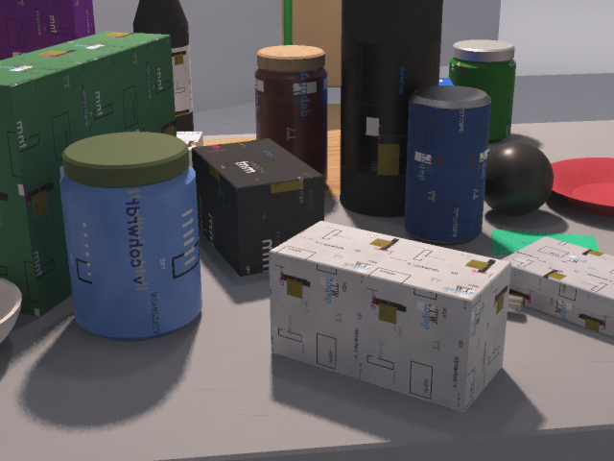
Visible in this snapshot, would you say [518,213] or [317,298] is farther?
[518,213]

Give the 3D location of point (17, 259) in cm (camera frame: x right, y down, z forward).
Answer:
(-19.8, 2.0, 60.5)

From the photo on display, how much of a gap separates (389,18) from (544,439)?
0.384 m

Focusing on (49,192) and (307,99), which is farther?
(307,99)

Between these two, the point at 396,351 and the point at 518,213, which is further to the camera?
the point at 518,213

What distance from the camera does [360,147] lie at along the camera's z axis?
782mm

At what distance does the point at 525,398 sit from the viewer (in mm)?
519

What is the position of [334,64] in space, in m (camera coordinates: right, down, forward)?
(0.089, -0.541, 2.886)

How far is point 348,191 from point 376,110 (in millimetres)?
84

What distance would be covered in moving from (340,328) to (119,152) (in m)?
0.181

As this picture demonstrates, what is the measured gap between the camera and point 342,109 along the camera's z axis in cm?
79.6

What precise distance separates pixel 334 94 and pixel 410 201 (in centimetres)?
444.4

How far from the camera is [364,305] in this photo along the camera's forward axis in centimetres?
51.7

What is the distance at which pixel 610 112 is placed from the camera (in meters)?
4.687

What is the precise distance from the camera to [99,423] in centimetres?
49.7

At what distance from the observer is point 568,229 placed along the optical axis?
0.769m

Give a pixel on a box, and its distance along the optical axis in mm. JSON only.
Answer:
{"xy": [59, 116], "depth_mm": 608}

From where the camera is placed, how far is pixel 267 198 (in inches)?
26.17
